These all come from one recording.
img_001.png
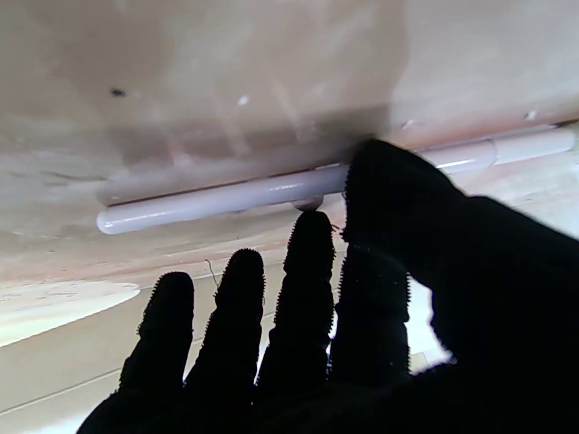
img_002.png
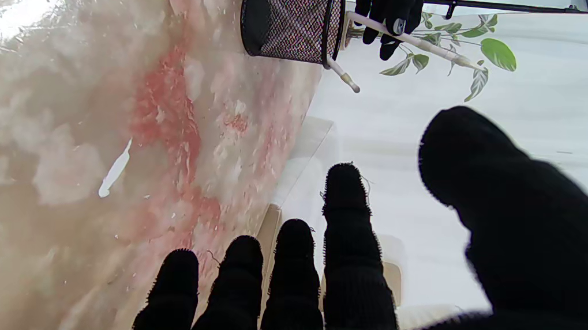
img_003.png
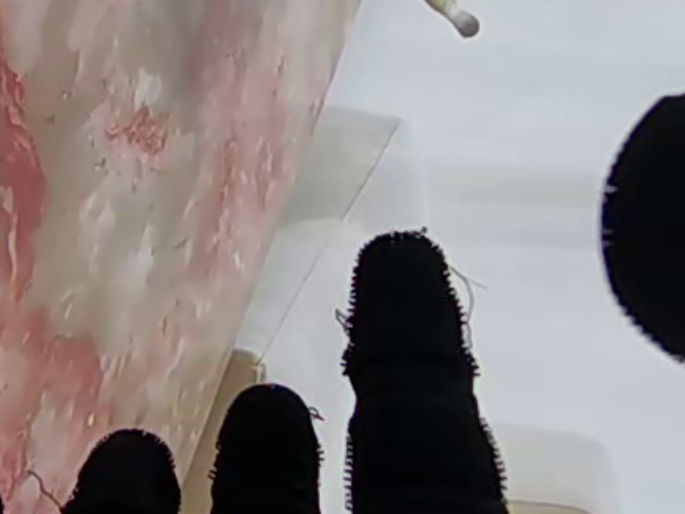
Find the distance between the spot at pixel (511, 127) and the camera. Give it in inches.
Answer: Its depth is about 29.0 inches.
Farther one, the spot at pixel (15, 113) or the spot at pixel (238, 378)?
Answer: the spot at pixel (238, 378)
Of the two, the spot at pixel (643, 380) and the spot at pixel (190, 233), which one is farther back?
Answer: The spot at pixel (643, 380) is further.
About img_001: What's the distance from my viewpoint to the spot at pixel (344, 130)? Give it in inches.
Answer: Close to 3.2 inches.
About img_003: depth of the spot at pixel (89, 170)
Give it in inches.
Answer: It's about 13.7 inches away.
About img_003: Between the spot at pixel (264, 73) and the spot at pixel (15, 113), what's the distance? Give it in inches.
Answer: Approximately 10.9 inches.
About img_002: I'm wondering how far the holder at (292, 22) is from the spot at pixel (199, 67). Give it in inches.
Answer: 4.6 inches or so.
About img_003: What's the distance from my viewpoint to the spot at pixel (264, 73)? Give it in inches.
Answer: 21.7 inches from the camera.
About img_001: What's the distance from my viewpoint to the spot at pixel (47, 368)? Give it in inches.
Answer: Depth: 12.0 inches.
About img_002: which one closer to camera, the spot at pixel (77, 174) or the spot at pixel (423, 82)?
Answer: The spot at pixel (77, 174) is closer.
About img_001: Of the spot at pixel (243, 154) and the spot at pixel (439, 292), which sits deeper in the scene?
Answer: It's the spot at pixel (243, 154).
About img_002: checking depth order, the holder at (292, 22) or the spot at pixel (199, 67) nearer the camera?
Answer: The spot at pixel (199, 67) is closest.
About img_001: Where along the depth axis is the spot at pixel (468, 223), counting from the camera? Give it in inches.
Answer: Somewhere near 2.4 inches.
